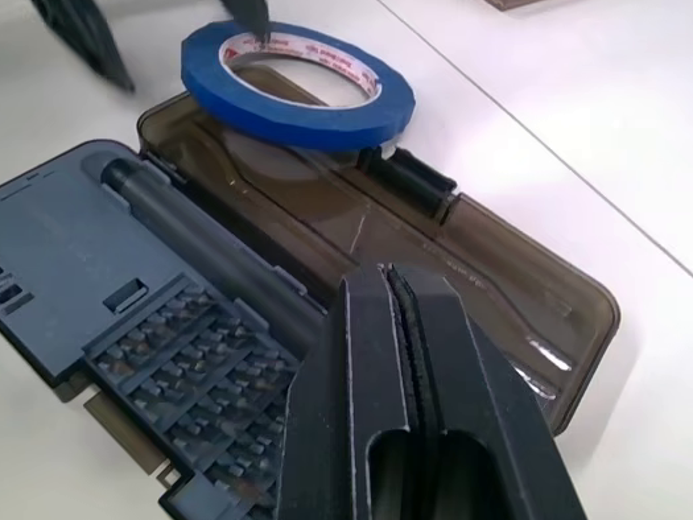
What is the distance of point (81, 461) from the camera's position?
157 mm

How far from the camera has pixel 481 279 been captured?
231mm

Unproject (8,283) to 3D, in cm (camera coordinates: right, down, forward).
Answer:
(-11.1, 0.8, 16.3)

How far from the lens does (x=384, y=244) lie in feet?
0.76

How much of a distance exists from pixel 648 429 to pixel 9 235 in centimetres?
24.9

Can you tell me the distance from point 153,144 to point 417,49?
21.3 cm

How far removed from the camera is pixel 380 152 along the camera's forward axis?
0.802ft

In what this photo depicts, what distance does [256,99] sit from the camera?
22.0cm

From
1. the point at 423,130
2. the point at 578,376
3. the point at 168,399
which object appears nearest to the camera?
the point at 168,399

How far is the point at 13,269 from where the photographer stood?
0.545 ft

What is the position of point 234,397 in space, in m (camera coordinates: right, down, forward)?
(-0.035, 0.043, 0.160)

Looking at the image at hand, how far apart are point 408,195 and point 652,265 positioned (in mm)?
133

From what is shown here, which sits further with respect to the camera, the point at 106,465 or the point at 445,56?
the point at 445,56

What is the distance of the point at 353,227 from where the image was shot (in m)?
0.23

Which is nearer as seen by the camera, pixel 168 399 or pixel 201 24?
pixel 168 399

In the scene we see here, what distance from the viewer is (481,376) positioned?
6.6 centimetres

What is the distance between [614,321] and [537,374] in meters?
0.05

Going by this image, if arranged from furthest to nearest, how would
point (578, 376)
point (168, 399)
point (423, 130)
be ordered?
point (423, 130), point (578, 376), point (168, 399)

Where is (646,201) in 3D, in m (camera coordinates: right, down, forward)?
(0.169, -0.033, 0.303)

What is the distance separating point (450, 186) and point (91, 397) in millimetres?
173

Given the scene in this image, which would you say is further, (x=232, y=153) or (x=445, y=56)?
(x=445, y=56)

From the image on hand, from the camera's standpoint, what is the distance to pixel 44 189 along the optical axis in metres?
0.19
